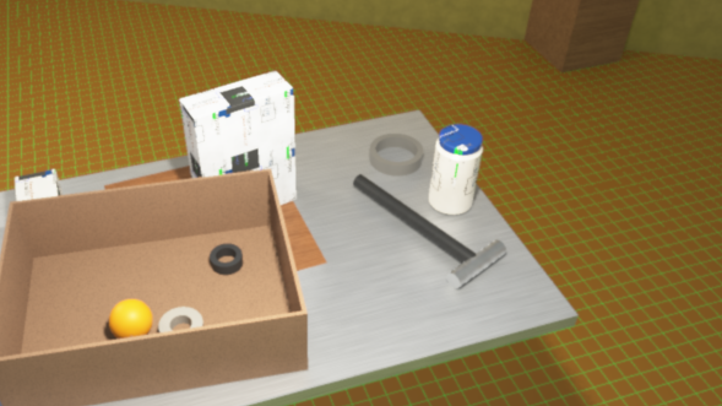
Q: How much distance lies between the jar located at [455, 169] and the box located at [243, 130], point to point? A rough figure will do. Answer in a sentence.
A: A straight line from the jar located at [455, 169] to the box located at [243, 130] would be 0.34 m long.
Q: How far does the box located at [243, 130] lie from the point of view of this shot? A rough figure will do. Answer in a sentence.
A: Along the camera's viewing axis, the box located at [243, 130] is 1.08 m out.
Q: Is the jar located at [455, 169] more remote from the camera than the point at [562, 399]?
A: no
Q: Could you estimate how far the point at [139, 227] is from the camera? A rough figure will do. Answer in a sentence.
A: The distance between the lens and the point at [139, 227] is 1.12 m.
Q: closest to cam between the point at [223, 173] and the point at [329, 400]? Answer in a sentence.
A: Between the point at [223, 173] and the point at [329, 400], the one more in the foreground is the point at [223, 173].
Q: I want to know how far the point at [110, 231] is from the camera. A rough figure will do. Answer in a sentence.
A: The depth of the point at [110, 231] is 1.11 m.
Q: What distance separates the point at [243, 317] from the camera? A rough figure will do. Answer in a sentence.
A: Relative to the camera, the point at [243, 317] sits at a depth of 1.03 m.
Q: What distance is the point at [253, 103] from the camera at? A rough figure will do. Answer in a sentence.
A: Judging by eye, the point at [253, 103] is 1.06 m from the camera.
